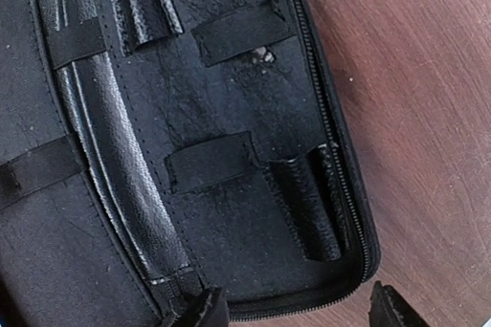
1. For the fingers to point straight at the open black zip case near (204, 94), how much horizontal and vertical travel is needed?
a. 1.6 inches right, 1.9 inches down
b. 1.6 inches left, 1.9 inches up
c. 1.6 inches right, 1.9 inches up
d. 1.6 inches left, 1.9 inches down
b.
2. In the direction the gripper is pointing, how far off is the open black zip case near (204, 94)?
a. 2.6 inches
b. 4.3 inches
a.
